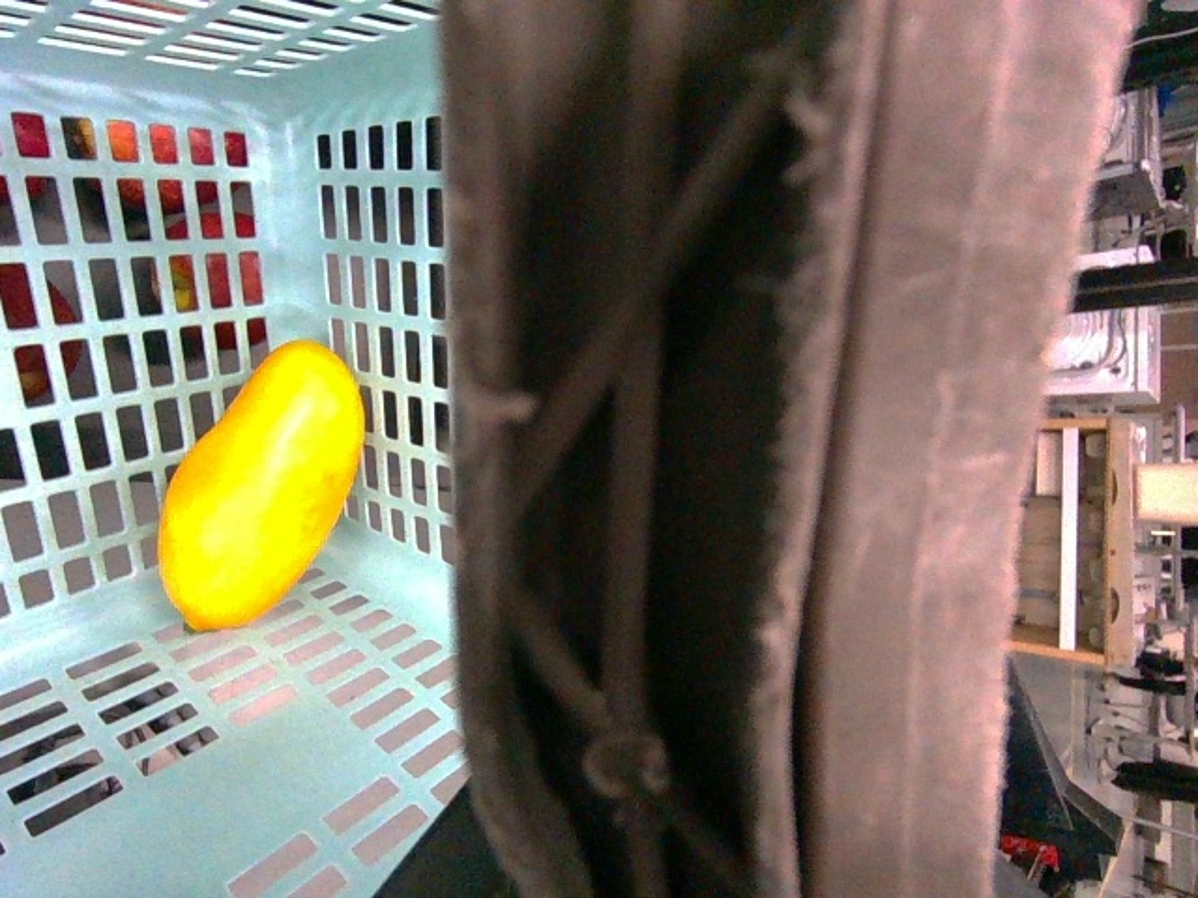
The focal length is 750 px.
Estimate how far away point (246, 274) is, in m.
0.302
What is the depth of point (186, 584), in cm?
27.7
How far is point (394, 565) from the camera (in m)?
0.333
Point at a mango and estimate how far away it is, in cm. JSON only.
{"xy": [255, 494], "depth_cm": 27.7}
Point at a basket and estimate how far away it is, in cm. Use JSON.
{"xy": [201, 148], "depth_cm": 28.0}
